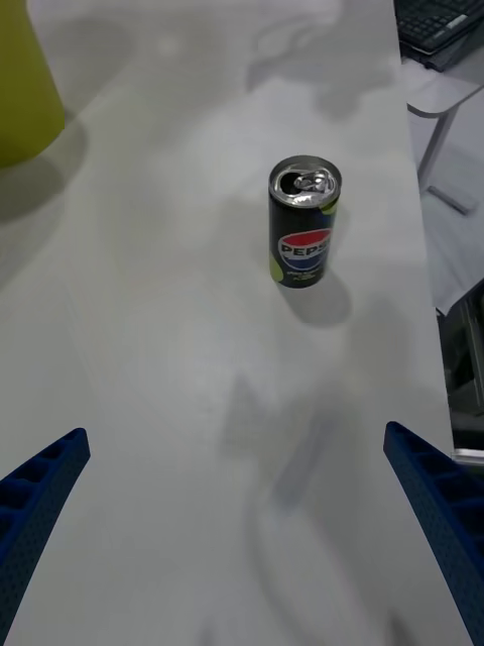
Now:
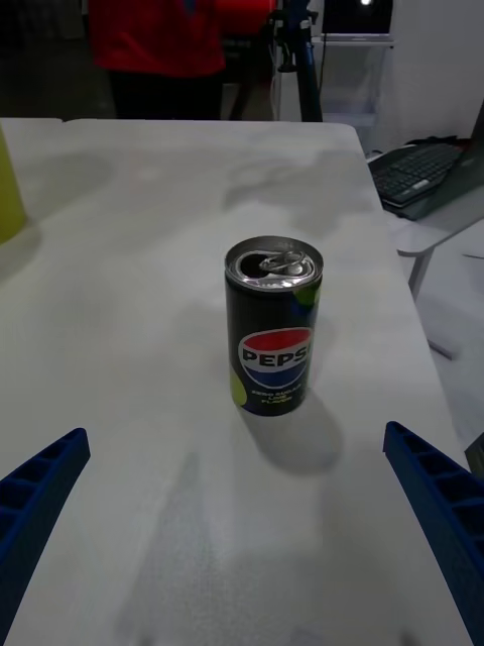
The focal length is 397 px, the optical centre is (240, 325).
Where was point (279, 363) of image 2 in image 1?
[307, 253]
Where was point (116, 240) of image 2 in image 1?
[154, 133]
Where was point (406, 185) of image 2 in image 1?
[441, 23]
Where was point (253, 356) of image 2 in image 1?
[289, 249]
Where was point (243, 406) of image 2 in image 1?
[280, 282]
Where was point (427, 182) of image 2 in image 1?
[464, 17]
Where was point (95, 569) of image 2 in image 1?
[195, 385]
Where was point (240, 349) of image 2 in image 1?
[279, 244]
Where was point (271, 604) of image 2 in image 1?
[303, 399]
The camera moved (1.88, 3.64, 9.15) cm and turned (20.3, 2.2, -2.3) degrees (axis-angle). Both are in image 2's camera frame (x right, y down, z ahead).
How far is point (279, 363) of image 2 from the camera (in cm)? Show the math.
Same point in image 1: (307, 253)
Lens distortion: small
With the camera's turn undone = (307, 253) rotated by (-20.3, -2.2, 2.3) degrees = (291, 398)
Shift in y = 398 - 363 = 35 px
Pixels from centre = 398 - 325 = 73 px
Depth = (focal length * move down - pixels from centre * move ahead) / shift = (397 * 3.64 - 73 * 9.15) / 35 = (1445.08 - 667.95) / 35 = 777.13 / 35 = 22.2 cm
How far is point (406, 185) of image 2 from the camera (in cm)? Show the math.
Same point in image 1: (441, 23)
Lens distortion: small
With the camera's turn undone = (441, 23) rotated by (-20.3, -2.2, 2.3) degrees = (398, 213)
Shift in y = 213 - 185 = 28 px
Pixels from centre = 213 - 325 = -112 px
Depth = (focal length * move down - pixels from centre * move ahead) / shift = (397 * 3.64 - (-112) * 9.15) / 28 = (1445.08 - (-1024.8)) / 28 = 2469.88 / 28 = 88.2 cm
